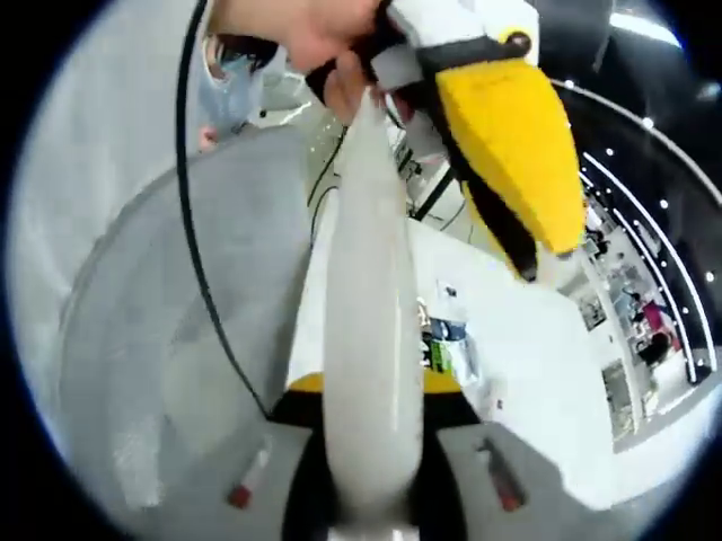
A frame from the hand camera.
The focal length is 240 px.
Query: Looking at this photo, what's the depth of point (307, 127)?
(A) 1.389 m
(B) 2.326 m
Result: (B) 2.326 m
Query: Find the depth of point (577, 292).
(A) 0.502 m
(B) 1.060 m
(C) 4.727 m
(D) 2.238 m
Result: (D) 2.238 m
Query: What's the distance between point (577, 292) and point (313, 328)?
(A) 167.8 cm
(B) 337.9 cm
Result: (B) 337.9 cm
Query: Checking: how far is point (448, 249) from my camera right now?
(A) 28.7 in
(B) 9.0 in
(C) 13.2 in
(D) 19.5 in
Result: (D) 19.5 in
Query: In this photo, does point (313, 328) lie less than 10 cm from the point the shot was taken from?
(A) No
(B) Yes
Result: (A) No
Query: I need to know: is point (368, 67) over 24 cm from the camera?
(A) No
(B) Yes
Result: (A) No
